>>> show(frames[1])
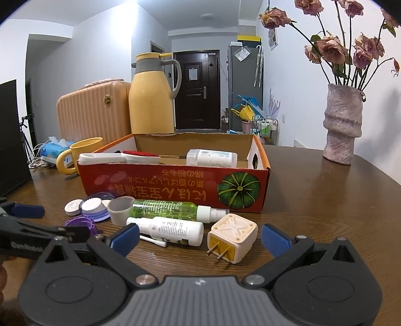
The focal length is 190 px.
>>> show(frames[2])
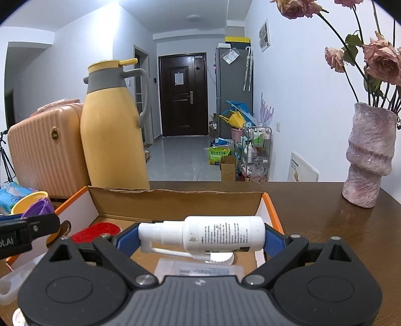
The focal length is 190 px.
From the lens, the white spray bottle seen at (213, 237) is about 11.6 centimetres away.
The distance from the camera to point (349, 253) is 6.1 centimetres.
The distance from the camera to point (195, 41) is 352.2 centimetres.
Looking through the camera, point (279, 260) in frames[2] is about 6.7 centimetres away.
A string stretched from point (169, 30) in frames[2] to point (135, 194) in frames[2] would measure 452.5 centimetres.
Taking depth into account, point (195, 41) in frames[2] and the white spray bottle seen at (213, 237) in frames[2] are 477.9 centimetres apart.
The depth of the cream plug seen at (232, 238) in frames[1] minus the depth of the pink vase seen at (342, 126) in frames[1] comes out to -22.7 centimetres.
